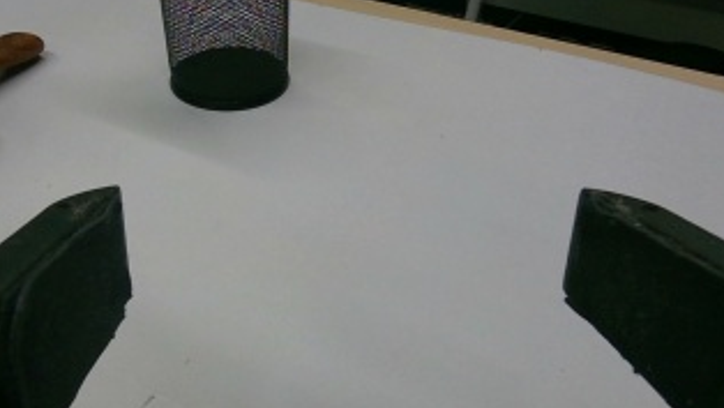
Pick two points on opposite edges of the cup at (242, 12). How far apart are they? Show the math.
Physical size: about 7.5 cm
Opposite edges: (162, 12), (287, 12)
Apparent size = 287 - 162 = 125 px
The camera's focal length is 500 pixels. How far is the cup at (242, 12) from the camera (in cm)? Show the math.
Depth = focal length * physical size / apparent size = 500 * 7.5 / 125 = 30.0 cm
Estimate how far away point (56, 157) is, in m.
0.282
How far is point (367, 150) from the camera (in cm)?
29.6
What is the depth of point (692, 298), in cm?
6.7
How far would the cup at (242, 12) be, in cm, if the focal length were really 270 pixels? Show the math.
Depth = focal length * physical size / apparent size = 270 * 7.5 / 125 = 16.2 cm
